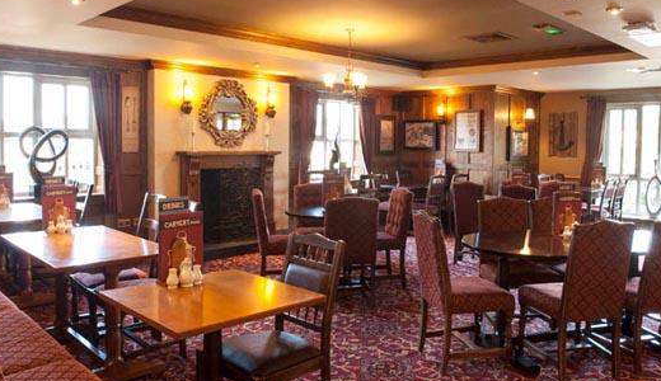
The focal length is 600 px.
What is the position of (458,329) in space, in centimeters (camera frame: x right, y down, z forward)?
(85, 92, 393)

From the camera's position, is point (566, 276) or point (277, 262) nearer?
point (566, 276)

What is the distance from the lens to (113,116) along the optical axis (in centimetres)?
720

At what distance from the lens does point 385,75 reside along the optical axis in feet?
28.0

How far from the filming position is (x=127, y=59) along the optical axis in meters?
7.21

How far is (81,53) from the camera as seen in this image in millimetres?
6891

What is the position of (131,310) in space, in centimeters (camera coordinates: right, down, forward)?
(-79, 48, 242)

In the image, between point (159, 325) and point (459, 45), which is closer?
point (159, 325)

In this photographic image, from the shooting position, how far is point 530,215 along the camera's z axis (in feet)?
16.4

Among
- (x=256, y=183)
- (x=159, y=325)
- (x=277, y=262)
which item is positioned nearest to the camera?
(x=159, y=325)

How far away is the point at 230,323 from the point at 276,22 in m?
4.37

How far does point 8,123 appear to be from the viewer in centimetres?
685

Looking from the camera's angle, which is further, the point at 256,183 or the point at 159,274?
the point at 256,183

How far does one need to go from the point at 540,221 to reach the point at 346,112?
560 centimetres

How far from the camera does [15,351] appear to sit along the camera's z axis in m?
2.72

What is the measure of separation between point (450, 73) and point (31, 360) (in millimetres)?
7042

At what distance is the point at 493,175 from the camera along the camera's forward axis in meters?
9.97

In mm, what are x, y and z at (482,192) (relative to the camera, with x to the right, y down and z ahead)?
(1782, 22, 6982)

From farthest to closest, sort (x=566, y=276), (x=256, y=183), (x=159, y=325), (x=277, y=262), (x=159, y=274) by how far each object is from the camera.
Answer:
1. (x=256, y=183)
2. (x=277, y=262)
3. (x=566, y=276)
4. (x=159, y=274)
5. (x=159, y=325)

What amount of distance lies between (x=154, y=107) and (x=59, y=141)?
44.7 inches

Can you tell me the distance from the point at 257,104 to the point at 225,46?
2098 mm

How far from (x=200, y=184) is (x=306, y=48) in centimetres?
233

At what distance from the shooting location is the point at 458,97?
1020 centimetres
